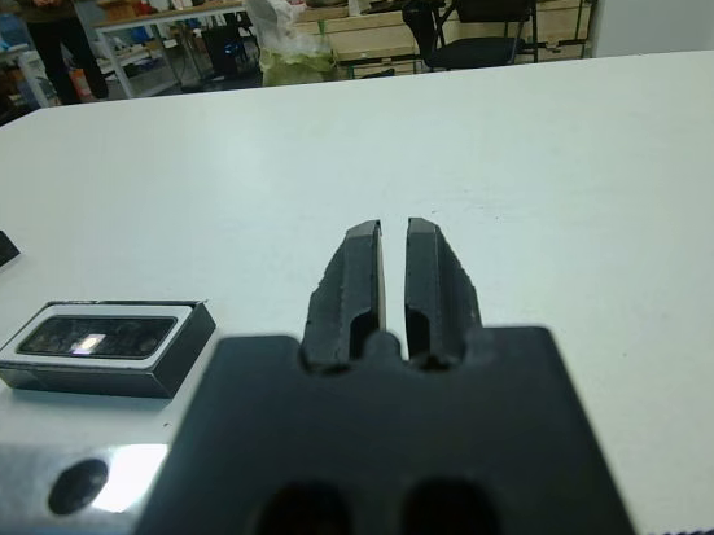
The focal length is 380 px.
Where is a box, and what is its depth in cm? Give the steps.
Position in the image: (99, 347)
Opposite edges: (1, 349), (201, 349)
Size in pixels = 201 - 1 = 200 px
Real size ~ 10.9 cm
Depth = focal length * real size / size in pixels = 380 * 10.9 / 200 = 20.7 cm
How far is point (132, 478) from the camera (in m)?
0.163
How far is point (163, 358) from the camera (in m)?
0.189
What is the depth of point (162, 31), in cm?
369.2
